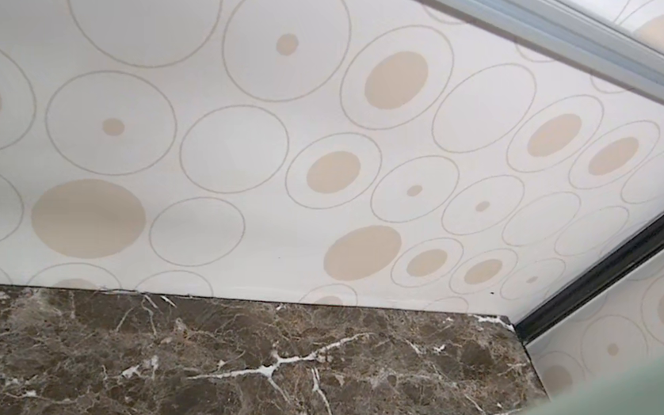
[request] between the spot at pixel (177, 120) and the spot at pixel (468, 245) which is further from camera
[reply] The spot at pixel (468, 245)
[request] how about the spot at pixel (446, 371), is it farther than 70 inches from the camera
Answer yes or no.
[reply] No
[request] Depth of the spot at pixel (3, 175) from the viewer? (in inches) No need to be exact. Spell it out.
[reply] Eighteen inches
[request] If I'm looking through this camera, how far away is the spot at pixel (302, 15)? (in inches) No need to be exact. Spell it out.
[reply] Seventeen inches
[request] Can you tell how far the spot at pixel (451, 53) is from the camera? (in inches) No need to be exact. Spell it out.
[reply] Twenty inches
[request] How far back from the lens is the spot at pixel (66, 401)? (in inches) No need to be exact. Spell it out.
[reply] Nineteen inches
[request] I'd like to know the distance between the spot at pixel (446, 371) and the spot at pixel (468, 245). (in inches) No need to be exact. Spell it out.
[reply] Seven inches
